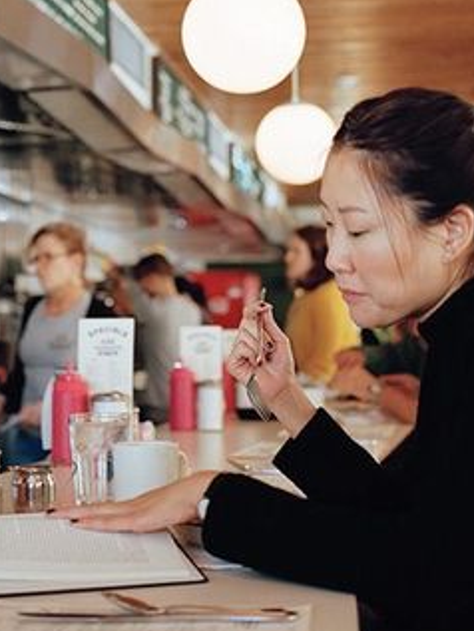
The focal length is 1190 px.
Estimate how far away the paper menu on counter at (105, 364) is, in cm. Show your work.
Opposite edges: (105, 318), (105, 393)
Actual size ≈ 16.6 cm
Size in pixels = 393 - 318 = 75 px
Depth = focal length · actual size / size in pixels = 1190 · 16.6 / 75 = 263.4 cm
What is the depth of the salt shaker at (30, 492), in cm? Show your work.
Opposite edges: (32, 465), (32, 513)
Actual size ≈ 7.0 cm
Size in pixels = 513 - 465 = 48 px
Depth = focal length · actual size / size in pixels = 1190 · 7.0 / 48 = 173.5 cm
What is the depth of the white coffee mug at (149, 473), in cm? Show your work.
Opposite edges: (111, 468), (188, 468)
Actual size ≈ 11.5 cm
Size in pixels = 188 - 111 = 77 px
Depth = focal length · actual size / size in pixels = 1190 · 11.5 / 77 = 177.7 cm
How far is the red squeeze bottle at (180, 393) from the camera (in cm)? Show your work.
Opposite edges: (182, 363), (182, 433)
Actual size ≈ 19.5 cm
Size in pixels = 433 - 363 = 70 px
Depth = focal length · actual size / size in pixels = 1190 · 19.5 / 70 = 331.5 cm
